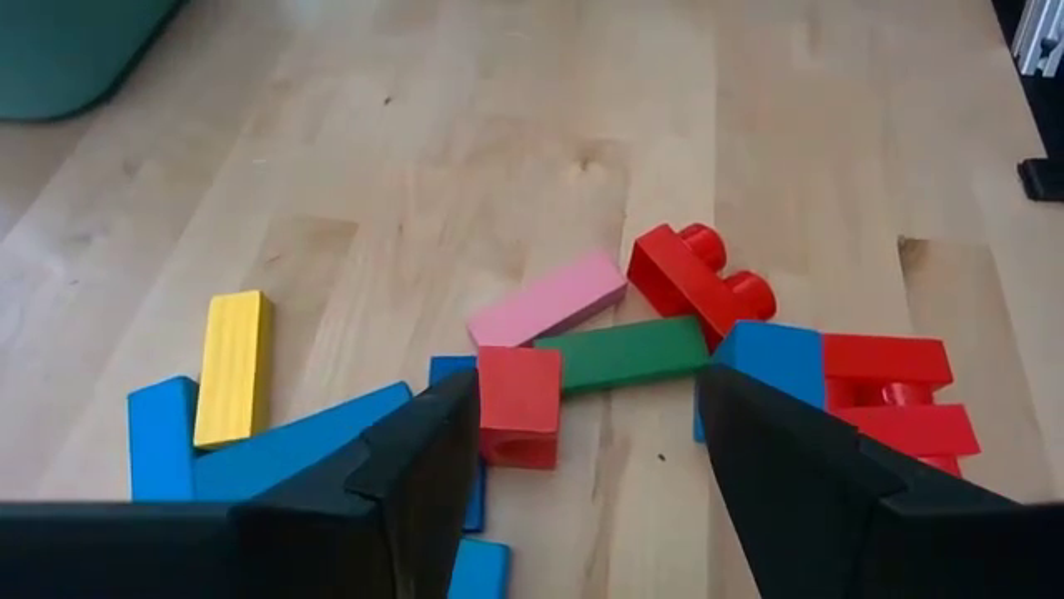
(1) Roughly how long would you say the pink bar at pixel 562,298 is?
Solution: 7.5 cm.
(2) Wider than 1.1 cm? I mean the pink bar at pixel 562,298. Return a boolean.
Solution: True
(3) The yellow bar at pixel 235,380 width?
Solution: 2.8 cm.
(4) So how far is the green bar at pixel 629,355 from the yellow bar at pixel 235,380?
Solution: 17.2 cm.
